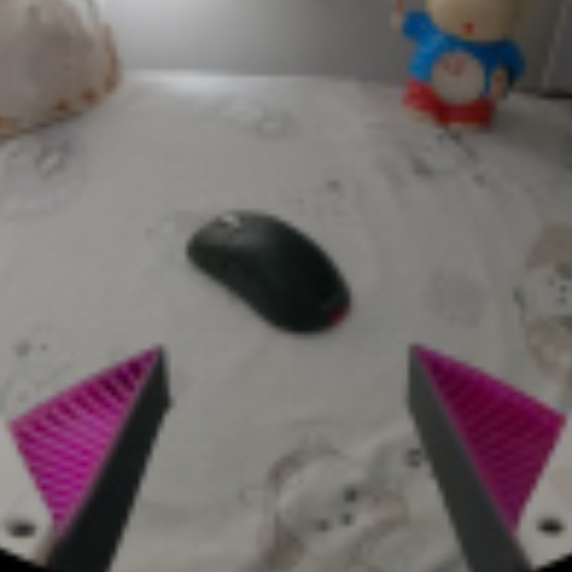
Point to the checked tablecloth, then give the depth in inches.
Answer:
I don't see any checked tablecloth in this image.
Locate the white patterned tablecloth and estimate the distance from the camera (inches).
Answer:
<230, 423>, 11 inches
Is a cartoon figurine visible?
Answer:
yes
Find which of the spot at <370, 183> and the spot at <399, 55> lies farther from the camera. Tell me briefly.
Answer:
The spot at <399, 55>, I'd say.
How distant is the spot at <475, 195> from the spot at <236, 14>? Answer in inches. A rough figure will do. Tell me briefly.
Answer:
22 inches or so.
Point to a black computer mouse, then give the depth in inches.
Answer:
<265, 265>, 14 inches
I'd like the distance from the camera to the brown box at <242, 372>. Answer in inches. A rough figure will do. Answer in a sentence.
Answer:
I don't see a brown box.
